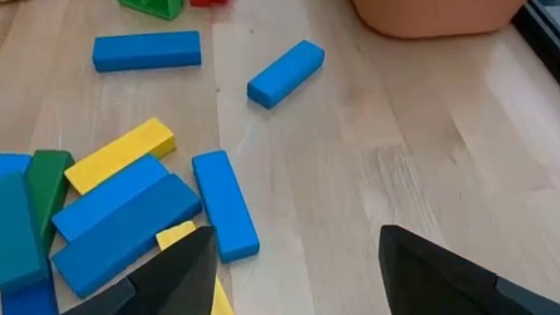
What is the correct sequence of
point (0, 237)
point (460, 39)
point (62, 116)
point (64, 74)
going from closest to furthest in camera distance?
point (0, 237) < point (62, 116) < point (64, 74) < point (460, 39)

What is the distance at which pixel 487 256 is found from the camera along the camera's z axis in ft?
0.864

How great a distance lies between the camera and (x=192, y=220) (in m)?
0.262

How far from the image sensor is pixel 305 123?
0.322 m

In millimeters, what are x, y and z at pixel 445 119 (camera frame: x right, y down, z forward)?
(132, -30, 334)

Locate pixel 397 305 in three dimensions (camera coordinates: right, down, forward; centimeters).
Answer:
(2.7, 3.5, 9.5)

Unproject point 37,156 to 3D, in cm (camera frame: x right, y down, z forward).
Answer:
(-16.6, -0.1, 26.8)

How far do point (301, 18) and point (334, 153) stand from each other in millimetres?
167

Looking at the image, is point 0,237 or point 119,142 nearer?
point 0,237

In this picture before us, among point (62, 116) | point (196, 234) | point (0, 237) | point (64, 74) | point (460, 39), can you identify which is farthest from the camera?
point (460, 39)

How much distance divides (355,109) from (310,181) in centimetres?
8.2

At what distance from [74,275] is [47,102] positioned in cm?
16.3

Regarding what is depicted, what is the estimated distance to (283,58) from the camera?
0.344m

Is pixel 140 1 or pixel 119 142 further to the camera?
pixel 140 1

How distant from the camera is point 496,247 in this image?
0.878ft

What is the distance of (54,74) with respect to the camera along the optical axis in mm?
336

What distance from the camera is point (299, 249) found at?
0.257 m

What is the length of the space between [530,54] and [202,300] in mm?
412

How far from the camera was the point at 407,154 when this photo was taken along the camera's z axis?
309 mm

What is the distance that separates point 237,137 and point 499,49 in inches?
10.43

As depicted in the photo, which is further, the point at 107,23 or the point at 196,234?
the point at 107,23

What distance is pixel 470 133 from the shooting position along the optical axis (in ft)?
1.069

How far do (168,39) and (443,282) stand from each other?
325mm
